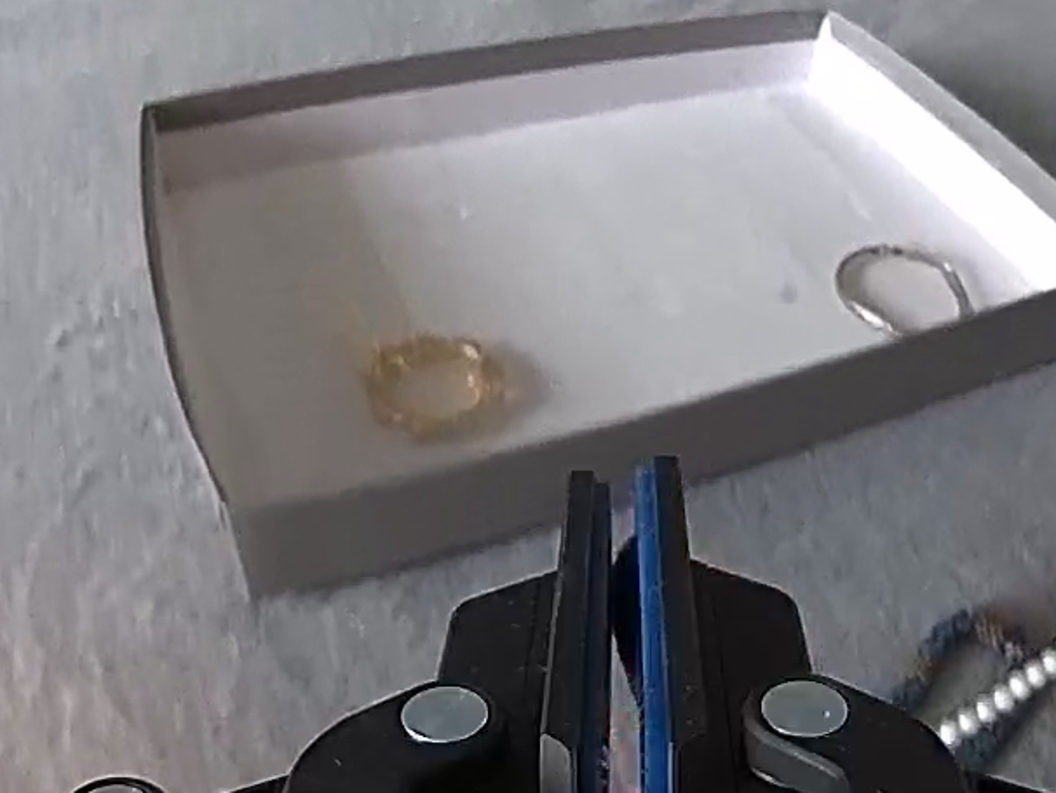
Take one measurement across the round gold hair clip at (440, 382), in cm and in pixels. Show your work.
True size ~ 4.0 cm
Edges: (367, 404), (501, 364)
Size in pixels = sqrt((501 - 367)**2 + (404 - 364)**2) = 140 px
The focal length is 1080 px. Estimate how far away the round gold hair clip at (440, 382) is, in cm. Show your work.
Distance = focal length * true size / size in pixels = 1080 * 4.0 / 140 = 30.9 cm
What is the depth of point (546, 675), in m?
0.083
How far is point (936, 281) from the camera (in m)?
0.368
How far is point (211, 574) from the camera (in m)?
0.243
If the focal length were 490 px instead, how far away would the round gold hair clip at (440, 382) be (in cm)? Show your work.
Distance = focal length * true size / size in pixels = 490 * 4.0 / 140 = 14.0 cm
